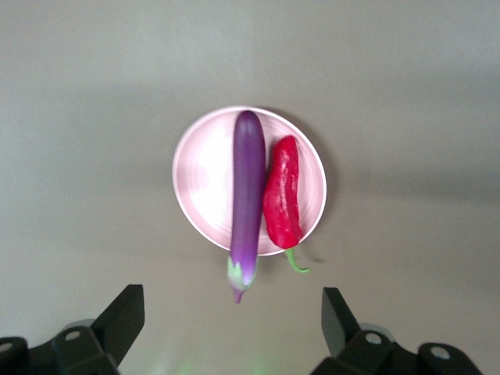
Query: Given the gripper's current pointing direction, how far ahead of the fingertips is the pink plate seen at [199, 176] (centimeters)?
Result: Close to 25.1 centimeters.
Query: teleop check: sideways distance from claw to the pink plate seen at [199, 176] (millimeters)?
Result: 61 millimeters left, approximately.
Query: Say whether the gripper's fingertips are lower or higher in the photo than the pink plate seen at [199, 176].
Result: In the photo, the gripper's fingertips appear lower than the pink plate seen at [199, 176].
